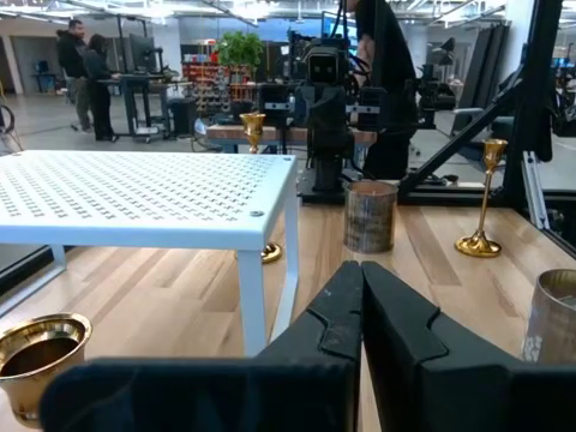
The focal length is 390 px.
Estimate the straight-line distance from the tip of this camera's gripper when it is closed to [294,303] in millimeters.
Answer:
385

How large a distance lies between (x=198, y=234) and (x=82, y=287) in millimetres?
370

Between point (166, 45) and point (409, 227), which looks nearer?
point (409, 227)

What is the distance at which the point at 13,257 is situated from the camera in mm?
589

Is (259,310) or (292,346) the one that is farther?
(259,310)

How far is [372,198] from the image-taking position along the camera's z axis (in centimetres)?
56.8

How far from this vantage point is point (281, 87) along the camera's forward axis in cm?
62.1

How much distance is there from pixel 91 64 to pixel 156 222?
4637 mm

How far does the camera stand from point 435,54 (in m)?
3.564

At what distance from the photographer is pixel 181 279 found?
553 mm

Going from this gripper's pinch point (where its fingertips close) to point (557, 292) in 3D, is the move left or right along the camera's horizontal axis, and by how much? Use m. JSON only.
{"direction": "right", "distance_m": 0.218}

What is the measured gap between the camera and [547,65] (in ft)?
2.308

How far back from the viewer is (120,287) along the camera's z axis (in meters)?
0.535

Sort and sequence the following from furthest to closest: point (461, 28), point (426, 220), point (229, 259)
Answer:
point (461, 28), point (426, 220), point (229, 259)

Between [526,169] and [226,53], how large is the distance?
76.36 inches

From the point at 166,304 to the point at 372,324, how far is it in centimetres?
44.6

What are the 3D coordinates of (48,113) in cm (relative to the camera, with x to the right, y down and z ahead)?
(-259.3, -111.8, 449.0)

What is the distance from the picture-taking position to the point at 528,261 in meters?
0.570

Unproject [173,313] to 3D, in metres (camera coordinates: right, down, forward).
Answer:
(-0.134, 0.116, 0.473)

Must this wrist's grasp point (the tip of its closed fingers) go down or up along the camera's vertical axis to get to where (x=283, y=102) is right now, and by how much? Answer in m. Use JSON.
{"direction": "up", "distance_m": 0.202}

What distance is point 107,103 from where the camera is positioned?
172.63 inches

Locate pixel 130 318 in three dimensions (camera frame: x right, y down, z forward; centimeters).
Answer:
(-18.1, 11.9, 46.7)

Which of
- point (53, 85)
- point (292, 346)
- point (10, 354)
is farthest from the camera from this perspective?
point (53, 85)

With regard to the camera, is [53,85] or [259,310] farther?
[53,85]

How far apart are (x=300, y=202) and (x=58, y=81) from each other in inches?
190.04

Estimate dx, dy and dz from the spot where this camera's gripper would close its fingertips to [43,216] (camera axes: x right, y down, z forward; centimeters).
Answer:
(-18.7, -1.9, 17.3)

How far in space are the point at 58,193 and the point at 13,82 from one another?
511.0 cm
